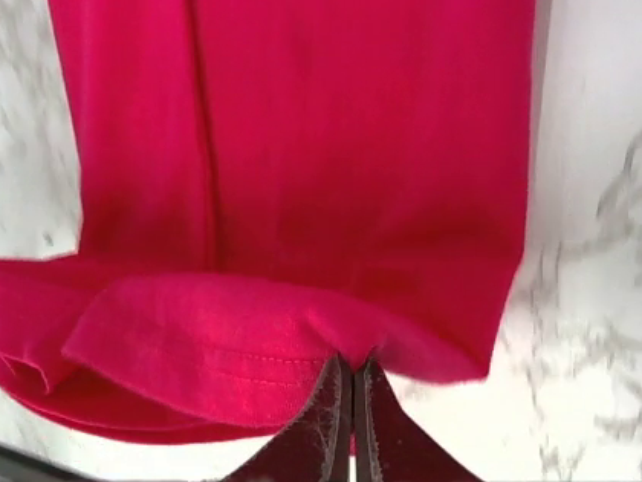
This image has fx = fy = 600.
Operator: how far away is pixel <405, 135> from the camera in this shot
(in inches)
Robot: It's 8.5 inches away.
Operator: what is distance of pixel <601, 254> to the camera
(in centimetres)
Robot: Approximately 19.4 centimetres.
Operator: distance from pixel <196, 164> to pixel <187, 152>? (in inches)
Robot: Somewhere around 0.3 inches.
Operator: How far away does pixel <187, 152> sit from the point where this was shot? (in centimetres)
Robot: Somewhere near 26.8 centimetres.
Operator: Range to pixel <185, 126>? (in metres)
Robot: Roughly 0.266 metres from the viewpoint.
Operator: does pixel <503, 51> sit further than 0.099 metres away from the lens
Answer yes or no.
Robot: yes
